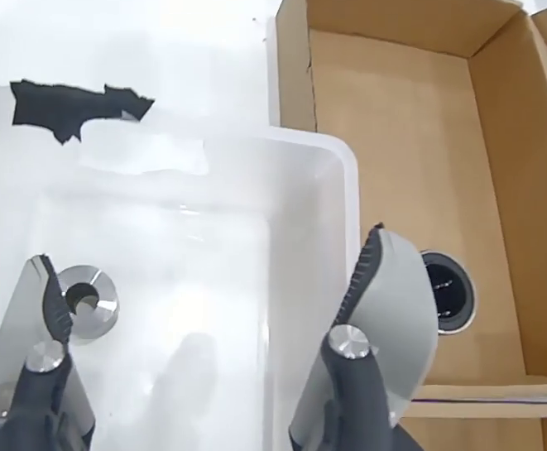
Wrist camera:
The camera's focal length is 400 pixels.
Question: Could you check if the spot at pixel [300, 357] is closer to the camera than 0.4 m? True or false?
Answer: True.

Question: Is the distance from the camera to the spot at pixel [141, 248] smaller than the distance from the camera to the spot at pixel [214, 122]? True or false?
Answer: False.

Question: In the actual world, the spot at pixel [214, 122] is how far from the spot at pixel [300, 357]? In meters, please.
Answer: 0.143 m.

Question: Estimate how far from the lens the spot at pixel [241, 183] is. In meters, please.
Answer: 0.261 m.

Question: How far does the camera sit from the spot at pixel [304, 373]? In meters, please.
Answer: 0.230 m.

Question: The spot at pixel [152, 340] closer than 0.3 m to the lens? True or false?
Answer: True.

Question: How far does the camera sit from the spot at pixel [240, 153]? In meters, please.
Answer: 0.226 m.

